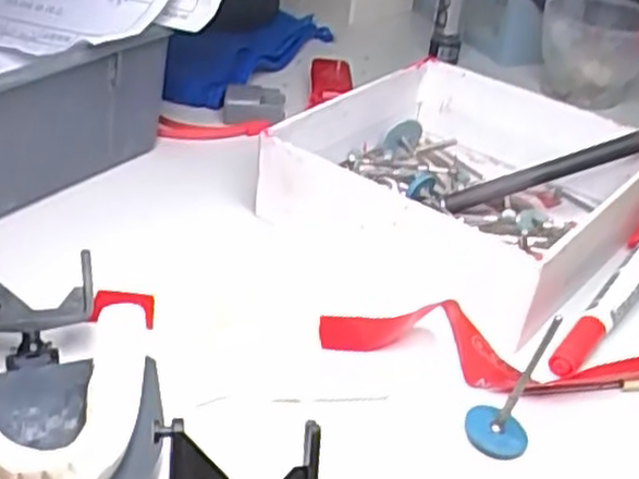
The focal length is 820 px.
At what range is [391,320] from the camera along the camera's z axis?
29.2cm

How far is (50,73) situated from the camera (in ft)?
1.020

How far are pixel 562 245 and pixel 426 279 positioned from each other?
4.7cm

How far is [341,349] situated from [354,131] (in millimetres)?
135

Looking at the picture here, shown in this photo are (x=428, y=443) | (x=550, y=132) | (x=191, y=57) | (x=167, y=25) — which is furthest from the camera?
(x=191, y=57)

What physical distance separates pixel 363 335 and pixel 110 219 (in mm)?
159

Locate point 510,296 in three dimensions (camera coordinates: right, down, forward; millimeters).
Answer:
(64, 19, 279)

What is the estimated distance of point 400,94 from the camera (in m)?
0.398

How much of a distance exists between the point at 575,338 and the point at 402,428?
0.074 meters

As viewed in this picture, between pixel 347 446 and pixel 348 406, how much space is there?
18 millimetres

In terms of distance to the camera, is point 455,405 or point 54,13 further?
point 54,13

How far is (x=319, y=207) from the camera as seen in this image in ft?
1.066

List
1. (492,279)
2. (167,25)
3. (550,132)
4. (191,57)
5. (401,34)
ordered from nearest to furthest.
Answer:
1. (492,279)
2. (167,25)
3. (550,132)
4. (191,57)
5. (401,34)

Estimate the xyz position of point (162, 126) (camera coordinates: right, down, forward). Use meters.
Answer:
(-0.077, -0.056, 0.398)

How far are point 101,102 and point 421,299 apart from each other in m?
0.160

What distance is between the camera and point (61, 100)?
0.320 meters

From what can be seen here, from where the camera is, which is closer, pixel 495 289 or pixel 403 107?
pixel 495 289

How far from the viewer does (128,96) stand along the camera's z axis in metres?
0.355

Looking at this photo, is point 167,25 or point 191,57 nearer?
point 167,25

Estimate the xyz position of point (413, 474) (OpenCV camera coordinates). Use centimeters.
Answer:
(2.8, 6.9, 24.4)

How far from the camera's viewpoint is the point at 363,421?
0.843ft

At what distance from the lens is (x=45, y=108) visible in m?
0.314

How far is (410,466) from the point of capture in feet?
0.805
